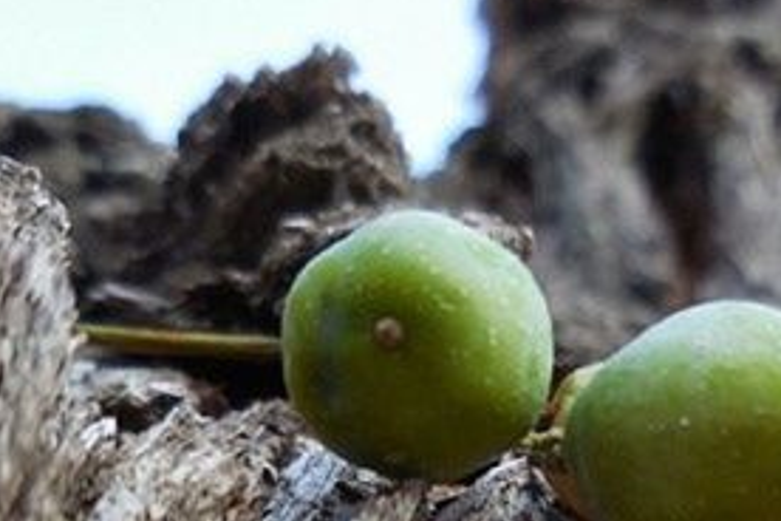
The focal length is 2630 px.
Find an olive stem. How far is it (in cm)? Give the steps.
Location: (182, 344)
Opposite edges: (74, 327), (281, 352)
Size in the image = sqrt((281 - 74)^2 + (352 - 327)^2) = 209 px
Actual size: about 1.3 cm
Depth = focal length * actual size / size in the image = 2630 * 1.3 / 209 = 16.4 cm
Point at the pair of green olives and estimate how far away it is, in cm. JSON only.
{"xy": [612, 426], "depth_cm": 13.9}
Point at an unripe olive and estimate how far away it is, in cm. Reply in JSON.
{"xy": [722, 434], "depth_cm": 13.5}
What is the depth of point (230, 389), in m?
0.17
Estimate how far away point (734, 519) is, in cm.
13.7
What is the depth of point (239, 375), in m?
0.17
